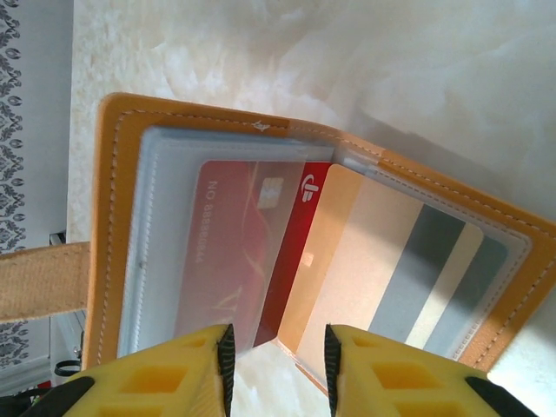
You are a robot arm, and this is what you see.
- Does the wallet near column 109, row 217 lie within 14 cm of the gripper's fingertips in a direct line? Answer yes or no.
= yes
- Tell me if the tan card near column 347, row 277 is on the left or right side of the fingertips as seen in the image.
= right
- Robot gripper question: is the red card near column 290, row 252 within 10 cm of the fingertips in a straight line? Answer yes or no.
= yes
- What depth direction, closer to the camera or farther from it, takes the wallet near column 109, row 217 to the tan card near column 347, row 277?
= farther
